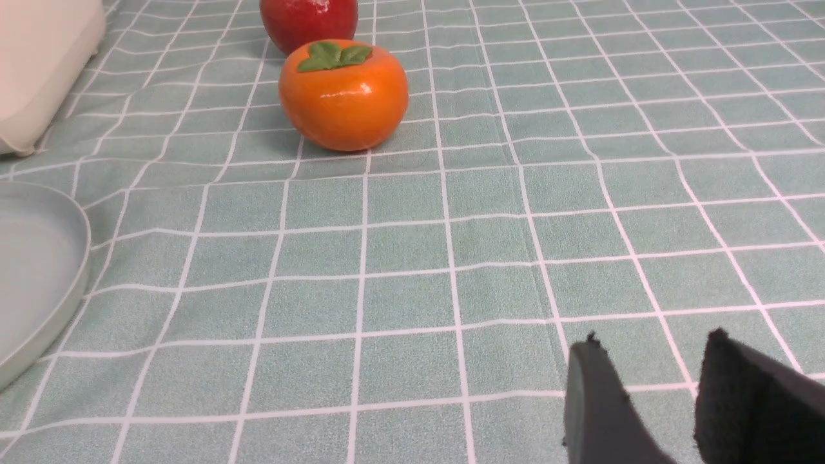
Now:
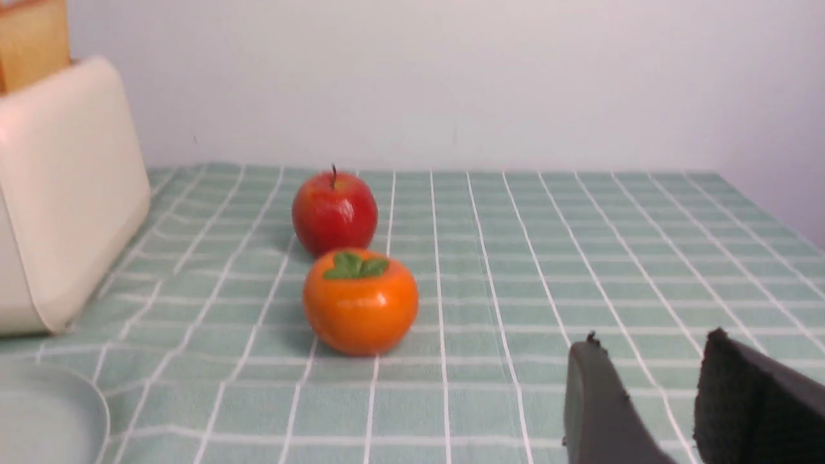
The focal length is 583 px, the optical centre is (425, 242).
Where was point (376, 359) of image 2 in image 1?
[368, 154]
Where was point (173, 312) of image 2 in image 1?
[146, 125]
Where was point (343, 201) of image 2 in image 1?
out of view
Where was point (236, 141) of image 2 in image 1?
out of view
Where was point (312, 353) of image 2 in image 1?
[299, 153]
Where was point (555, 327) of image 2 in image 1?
[561, 108]
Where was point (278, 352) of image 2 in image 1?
[263, 156]
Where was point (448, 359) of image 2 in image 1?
[445, 147]
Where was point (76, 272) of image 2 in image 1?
[30, 85]
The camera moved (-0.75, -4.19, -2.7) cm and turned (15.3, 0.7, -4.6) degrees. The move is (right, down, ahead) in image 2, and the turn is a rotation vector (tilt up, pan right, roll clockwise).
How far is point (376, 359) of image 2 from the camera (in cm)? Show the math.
In image 1: (368, 154)
Lens distortion: small
With the camera's turn undone = (368, 154) rotated by (-15.3, -0.7, 4.6) degrees = (362, 306)
Shift in y = 306 - 359 = -53 px
Pixels from centre = 306 - 242 = 64 px
Depth = (focal length * move down - pixels from centre * move ahead) / shift = (583 * (-4.19) - 64 * (-2.7)) / (-53) = (-2442.77 - (-172.8)) / (-53) = -2269.97 / (-53) = 42.8 cm
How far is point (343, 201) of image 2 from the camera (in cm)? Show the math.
In image 1: out of view, so can't triangulate
Estimated depth ~ 51.8 cm
